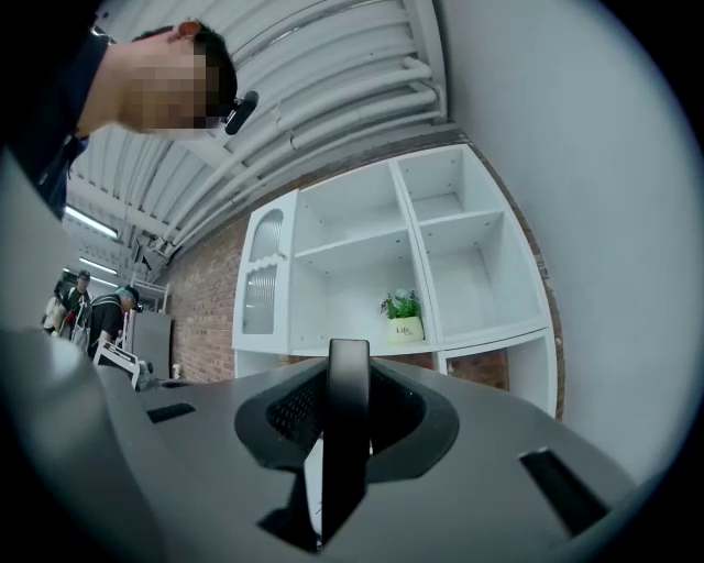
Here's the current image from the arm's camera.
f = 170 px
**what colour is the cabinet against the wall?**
White

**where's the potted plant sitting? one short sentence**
It's sitting inside the open middle section of the cabinet, below a shelf.

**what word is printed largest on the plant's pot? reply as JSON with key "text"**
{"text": "Life"}

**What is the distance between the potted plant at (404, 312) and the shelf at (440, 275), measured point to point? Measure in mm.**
225 mm

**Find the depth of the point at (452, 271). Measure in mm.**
576 mm

